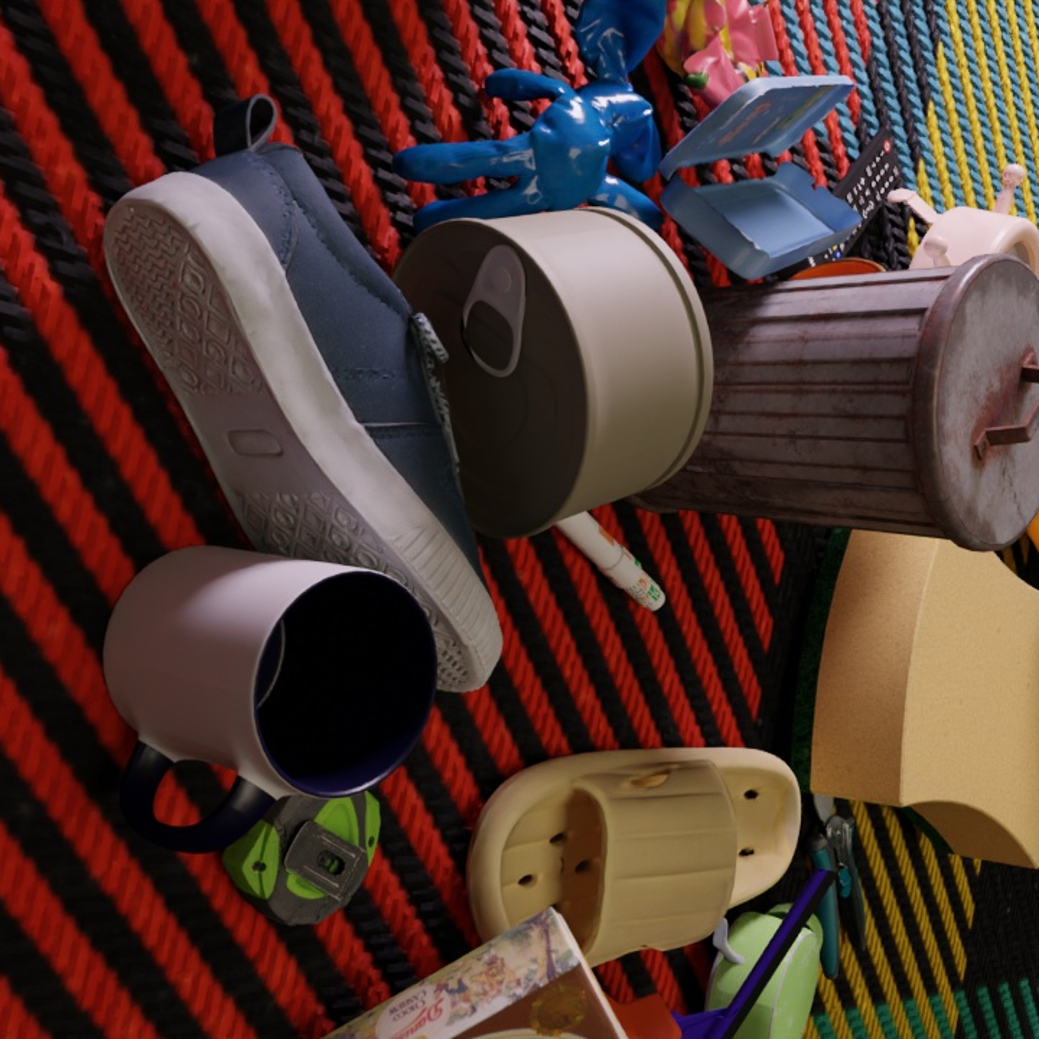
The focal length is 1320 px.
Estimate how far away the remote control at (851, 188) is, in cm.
81.4
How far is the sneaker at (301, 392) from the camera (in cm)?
51.0
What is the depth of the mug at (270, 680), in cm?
47.3
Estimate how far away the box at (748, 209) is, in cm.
66.7
